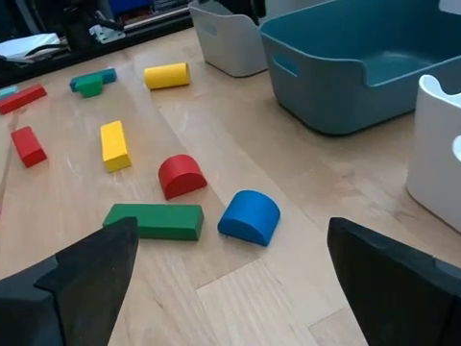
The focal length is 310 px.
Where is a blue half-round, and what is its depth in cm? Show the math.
Location: (249, 215)
Edges: (226, 207), (275, 226)
Size in the image = sqrt((275 - 226)^2 + (226 - 207)^2) = 53 px
Real size ≈ 3.6 cm
Depth = focal length * real size / size in the image = 310 * 3.6 / 53 = 21.1 cm
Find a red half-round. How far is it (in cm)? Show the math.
Location: (181, 177)
Edges: (160, 181), (198, 168)
Size in the image = sqrt((198 - 160)^2 + (181 - 168)^2) = 40 px
Real size ≈ 3.5 cm
Depth = focal length * real size / size in the image = 310 * 3.5 / 40 = 27.1 cm
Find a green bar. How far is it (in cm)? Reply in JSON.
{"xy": [156, 220], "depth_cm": 22.9}
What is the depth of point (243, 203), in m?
0.217
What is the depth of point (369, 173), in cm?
24.3
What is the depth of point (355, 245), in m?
0.087
